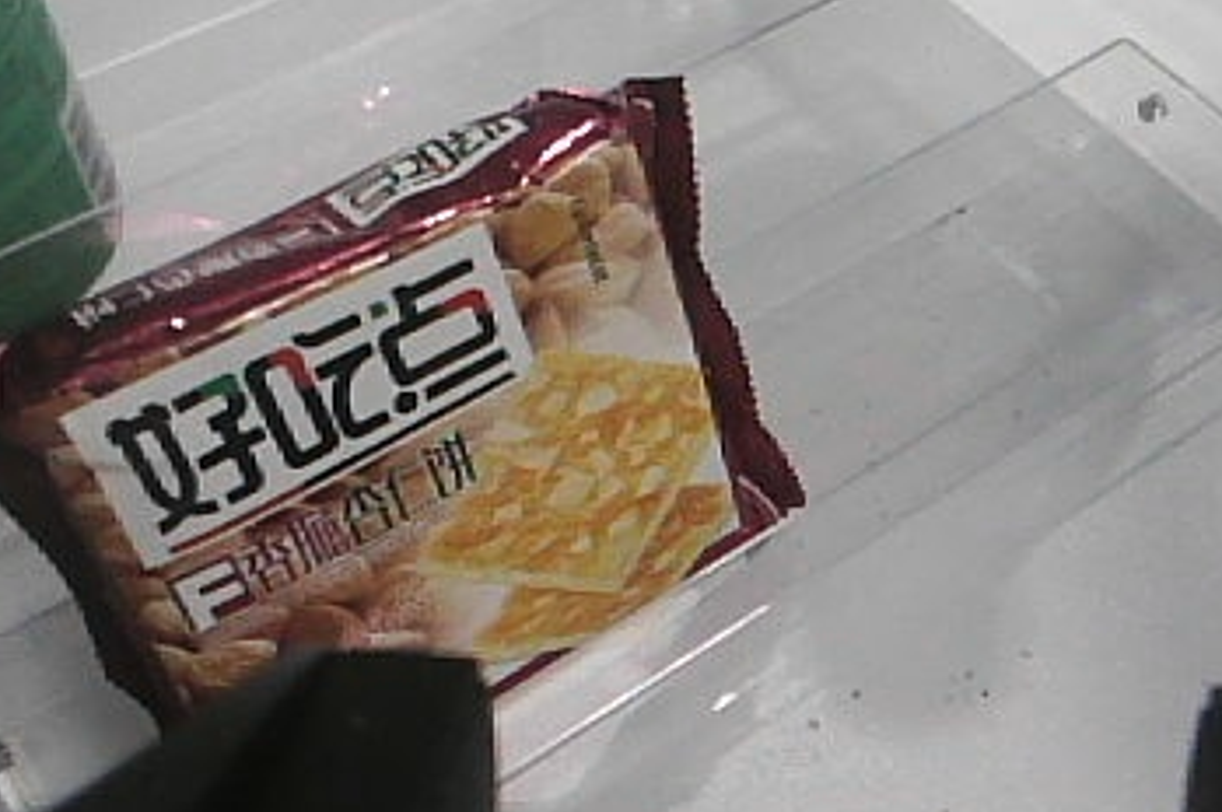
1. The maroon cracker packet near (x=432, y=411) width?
Looks like 13.5 centimetres.
